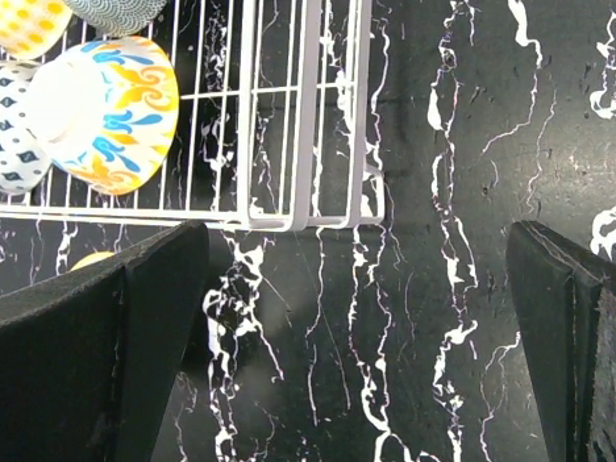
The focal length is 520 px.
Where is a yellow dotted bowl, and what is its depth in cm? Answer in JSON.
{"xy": [13, 4], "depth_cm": 40.5}
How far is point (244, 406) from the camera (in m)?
0.377
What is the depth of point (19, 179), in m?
0.413
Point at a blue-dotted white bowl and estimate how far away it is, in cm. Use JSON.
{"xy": [5, 159], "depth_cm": 39.9}
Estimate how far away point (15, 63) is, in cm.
41.5
